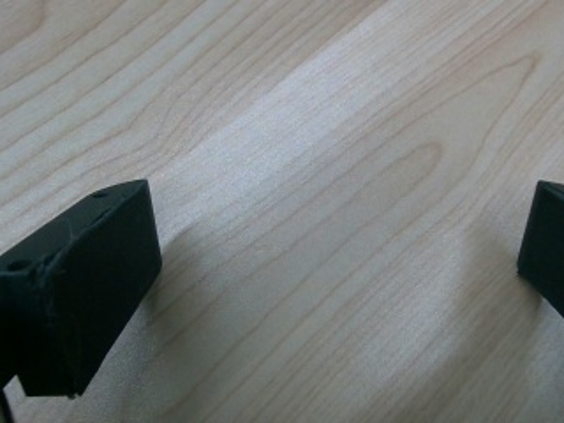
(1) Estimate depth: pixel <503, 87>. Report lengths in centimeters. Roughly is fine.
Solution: Around 11 cm.
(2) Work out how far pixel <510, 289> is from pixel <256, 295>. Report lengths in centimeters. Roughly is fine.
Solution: Around 7 cm, point to point.
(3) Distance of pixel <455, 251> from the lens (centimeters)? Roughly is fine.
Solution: Maybe 10 cm.
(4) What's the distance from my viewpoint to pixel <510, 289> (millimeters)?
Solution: Approximately 94 mm.
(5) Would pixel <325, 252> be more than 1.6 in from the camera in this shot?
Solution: yes
